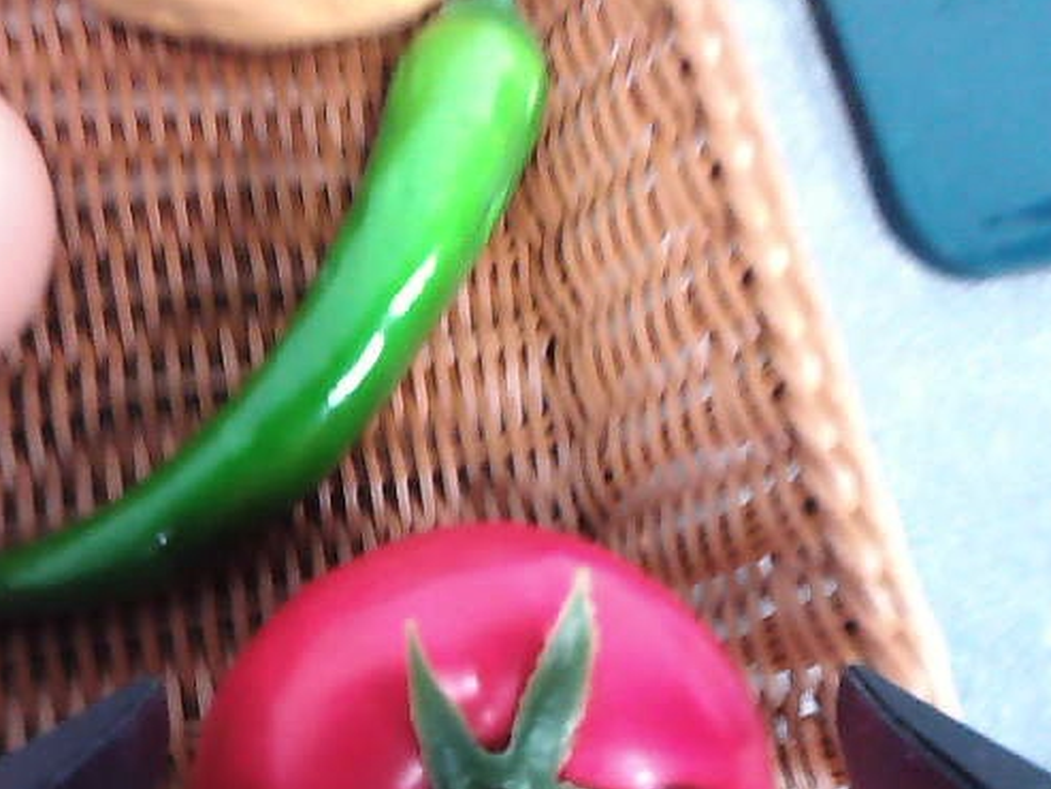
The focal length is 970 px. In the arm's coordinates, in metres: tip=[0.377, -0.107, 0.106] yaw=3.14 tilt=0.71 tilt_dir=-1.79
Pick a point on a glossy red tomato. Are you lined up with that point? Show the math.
Glossy red tomato: pixel (487, 773)
Where the gripper would land, going straight down: (513, 698)
Offset right in the image ≈ -0.003 m
Offset up in the image ≈ -0.009 m
Image right, in the arm's axes = (cos(yaw), sin(yaw)) = (cos(3.14), sin(3.14)) = (-1.000, 0.002)
Image up, in the arm's axes = (-sin(yaw), cos(yaw)) = (-0.002, -1.000)
Move = offset right × image right + offset up × image up = -0.003 × (-1.000, 0.002) + (-0.009) × (-0.002, -1.000) = (0.003, 0.009) m
Goal = tip + move = (0.377, -0.107) + (0.003, 0.009) = (0.380, -0.098) m
Length of the move = √(0.003² + 0.009²) = 0.009 m
Lined up (within 0.02 m)? 0.009 < 0.02, so yes
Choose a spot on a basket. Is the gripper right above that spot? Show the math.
Basket: pixel (704, 361)
Where the gripper would land, going straight down: (513, 698)
Offset right in the image ≈ 0.043 m
Offset up in the image ≈ 0.065 m
Image right, in the arm's axes = (cos(yaw), sin(yaw)) = (cos(3.14), sin(3.14)) = (-1.000, 0.002)
Image up, in the arm's axes = (-sin(yaw), cos(yaw)) = (-0.002, -1.000)
Move = offset right × image right + offset up × image up = 0.043 × (-1.000, 0.002) + 0.065 × (-0.002, -1.000) = (-0.043, -0.065) m
Goal = tip + move = (0.377, -0.107) + (-0.043, -0.065) = (0.334, -0.172) m
Length of the move = √((-0.043)² + (-0.065)²) = 0.078 m
Lined up (within 0.02 m)? 0.078 ≥ 0.02, so no
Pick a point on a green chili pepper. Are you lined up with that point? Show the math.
Green chili pepper: pixel (301, 361)
Where the gripper would land, going straight down: (513, 698)
Offset right in the image ≈ -0.031 m
Offset up in the image ≈ 0.063 m
Image right, in the arm's axes = (cos(yaw), sin(yaw)) = (cos(3.14), sin(3.14)) = (-1.000, 0.002)
Image up, in the arm's axes = (-sin(yaw), cos(yaw)) = (-0.002, -1.000)
Move = offset right × image right + offset up × image up = -0.031 × (-1.000, 0.002) + 0.063 × (-0.002, -1.000) = (0.031, -0.063) m
Goal = tip + move = (0.377, -0.107) + (0.031, -0.063) = (0.408, -0.170) m
Length of the move = √(0.031² + (-0.063)²) = 0.070 m
Lined up (within 0.02 m)? 0.070 ≥ 0.02, so no
